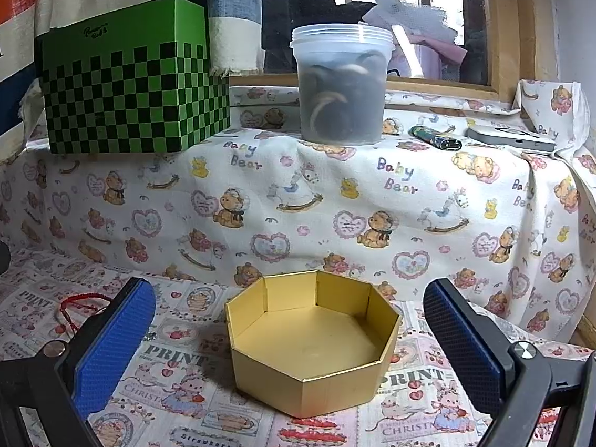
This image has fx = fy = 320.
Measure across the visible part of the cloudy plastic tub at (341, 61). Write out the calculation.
True size ≈ 7.7 cm
Opposite edges: (298, 84), (385, 84)
Size in pixels = 385 − 298 = 87 px
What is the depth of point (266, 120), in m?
0.368
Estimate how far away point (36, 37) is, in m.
0.245
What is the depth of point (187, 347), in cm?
22.4
